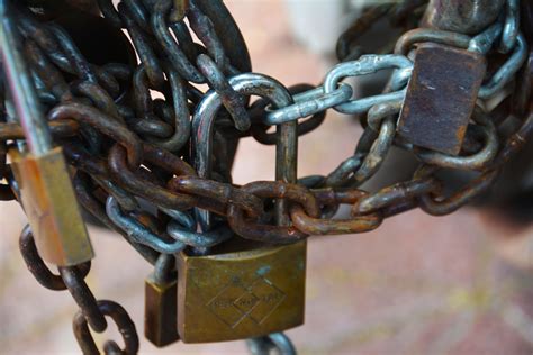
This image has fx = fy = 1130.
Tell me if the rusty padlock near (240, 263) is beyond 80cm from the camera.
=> no
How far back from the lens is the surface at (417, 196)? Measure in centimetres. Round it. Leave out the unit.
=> 43
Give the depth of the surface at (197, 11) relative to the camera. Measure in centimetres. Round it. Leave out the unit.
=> 39
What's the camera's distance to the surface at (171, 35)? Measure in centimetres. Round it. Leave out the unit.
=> 39
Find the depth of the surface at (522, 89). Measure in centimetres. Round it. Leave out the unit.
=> 42
